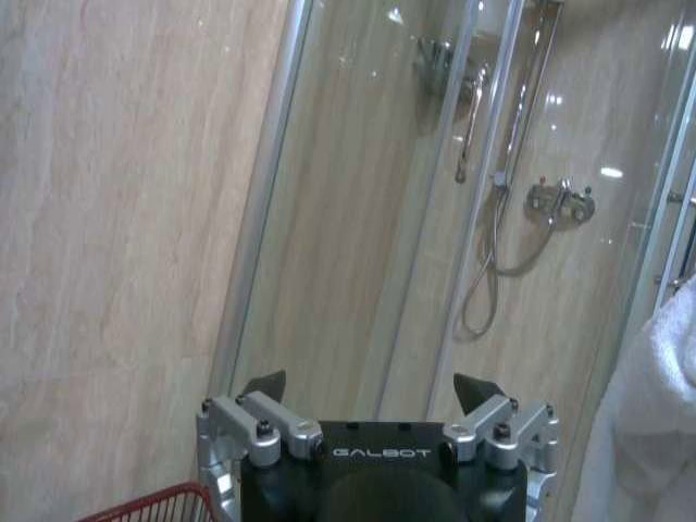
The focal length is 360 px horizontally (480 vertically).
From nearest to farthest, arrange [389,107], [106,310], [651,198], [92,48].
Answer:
[92,48], [106,310], [389,107], [651,198]

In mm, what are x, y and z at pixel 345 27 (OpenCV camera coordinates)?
(-13, -358, 714)

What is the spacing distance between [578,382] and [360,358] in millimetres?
851

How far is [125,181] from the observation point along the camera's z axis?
1.789 ft

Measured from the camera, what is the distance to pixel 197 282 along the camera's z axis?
0.689 metres

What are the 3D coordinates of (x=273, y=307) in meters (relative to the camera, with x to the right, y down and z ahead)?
(-0.161, 0.066, 0.730)

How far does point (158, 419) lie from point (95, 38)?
493 mm

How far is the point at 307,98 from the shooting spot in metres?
0.742

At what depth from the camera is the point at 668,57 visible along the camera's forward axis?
3.545 feet

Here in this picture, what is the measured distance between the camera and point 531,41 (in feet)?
4.175

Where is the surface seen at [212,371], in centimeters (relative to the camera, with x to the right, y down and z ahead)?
(-29.8, 17.2, 75.7)

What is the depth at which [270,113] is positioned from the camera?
0.746 meters

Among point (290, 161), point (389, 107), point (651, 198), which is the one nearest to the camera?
point (389, 107)

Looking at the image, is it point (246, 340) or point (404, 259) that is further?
point (246, 340)

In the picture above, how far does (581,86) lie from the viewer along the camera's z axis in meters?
1.191

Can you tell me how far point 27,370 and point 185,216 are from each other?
0.896ft

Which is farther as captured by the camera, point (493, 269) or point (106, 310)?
point (493, 269)

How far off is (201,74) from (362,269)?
378 millimetres

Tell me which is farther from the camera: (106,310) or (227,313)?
(227,313)

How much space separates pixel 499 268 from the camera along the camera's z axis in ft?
4.056

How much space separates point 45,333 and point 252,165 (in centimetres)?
40.6

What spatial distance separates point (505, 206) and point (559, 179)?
17.9 centimetres

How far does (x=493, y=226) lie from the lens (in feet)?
4.133
